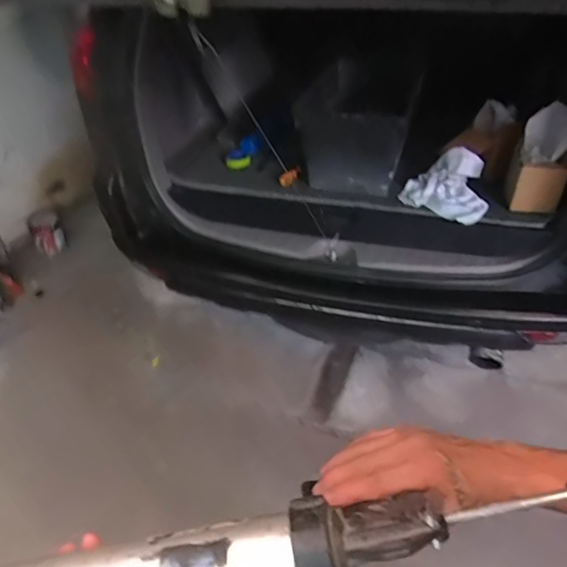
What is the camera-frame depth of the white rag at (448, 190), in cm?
131.3
